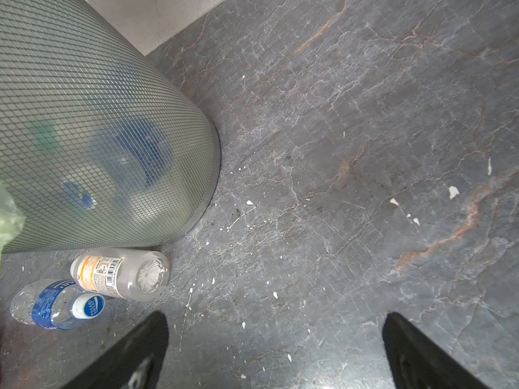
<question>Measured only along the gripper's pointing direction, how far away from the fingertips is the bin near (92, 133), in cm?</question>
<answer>11.4 centimetres</answer>
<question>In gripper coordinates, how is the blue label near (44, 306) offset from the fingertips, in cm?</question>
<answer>31.5 centimetres left, 18.0 centimetres down, 15.0 centimetres forward</answer>
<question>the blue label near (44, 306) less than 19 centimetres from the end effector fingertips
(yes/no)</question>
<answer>No</answer>
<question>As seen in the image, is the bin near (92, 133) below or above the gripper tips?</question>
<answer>Above</answer>
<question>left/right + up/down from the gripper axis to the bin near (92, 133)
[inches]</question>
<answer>5.5 inches left, 1.9 inches up</answer>
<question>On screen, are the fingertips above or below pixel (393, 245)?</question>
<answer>Below</answer>
